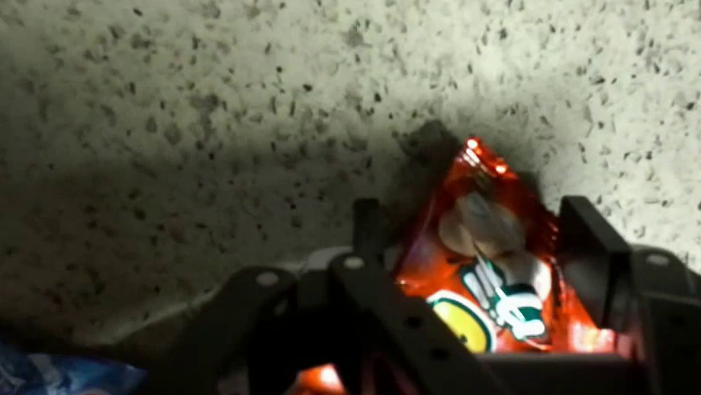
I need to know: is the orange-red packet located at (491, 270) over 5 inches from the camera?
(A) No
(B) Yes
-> (B) Yes
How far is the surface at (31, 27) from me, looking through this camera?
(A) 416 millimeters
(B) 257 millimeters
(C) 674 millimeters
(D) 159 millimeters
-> (D) 159 millimeters
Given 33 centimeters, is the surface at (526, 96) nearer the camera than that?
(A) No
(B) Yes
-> (B) Yes
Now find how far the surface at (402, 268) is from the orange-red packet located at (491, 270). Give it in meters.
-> 0.026 meters
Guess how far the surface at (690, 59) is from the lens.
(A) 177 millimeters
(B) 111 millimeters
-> (A) 177 millimeters
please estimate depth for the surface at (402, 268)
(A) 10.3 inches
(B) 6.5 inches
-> (B) 6.5 inches
